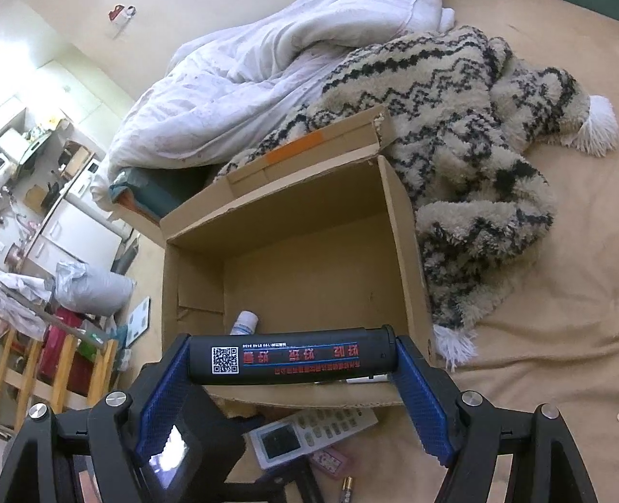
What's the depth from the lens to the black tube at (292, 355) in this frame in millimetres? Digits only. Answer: 99
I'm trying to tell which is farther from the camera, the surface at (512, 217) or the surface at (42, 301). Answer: surface at (42, 301)
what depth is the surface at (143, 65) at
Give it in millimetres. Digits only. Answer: 1326
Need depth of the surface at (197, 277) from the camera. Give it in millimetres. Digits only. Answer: 382
